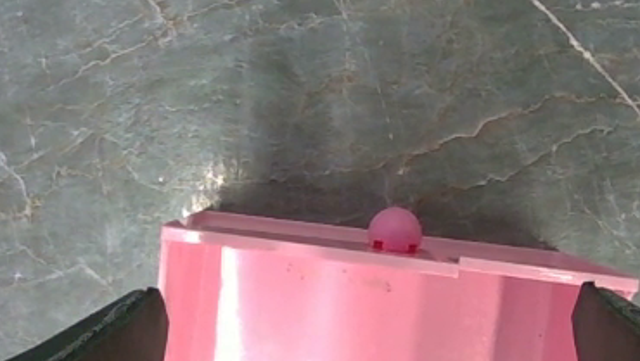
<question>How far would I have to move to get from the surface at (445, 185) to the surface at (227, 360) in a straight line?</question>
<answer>Estimated: 112 mm.</answer>
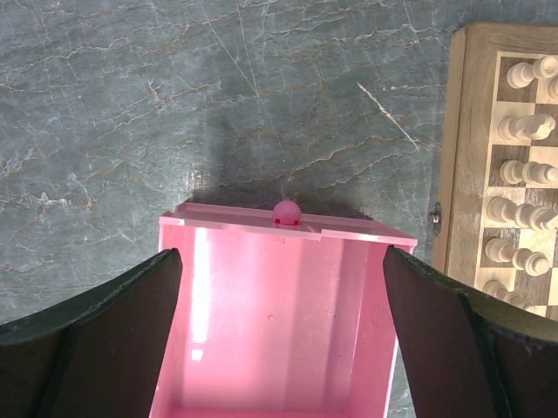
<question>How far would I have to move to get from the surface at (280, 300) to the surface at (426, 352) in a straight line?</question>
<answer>Estimated: 195 mm.</answer>
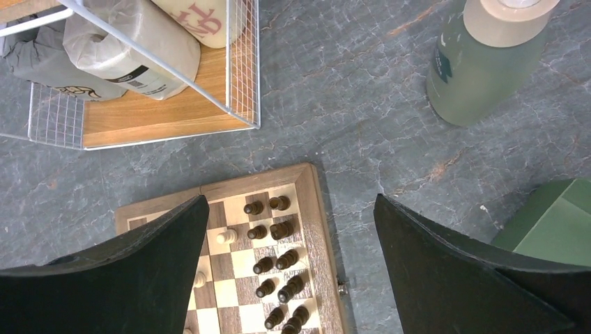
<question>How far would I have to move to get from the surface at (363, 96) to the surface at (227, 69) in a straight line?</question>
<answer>Estimated: 157 mm.</answer>
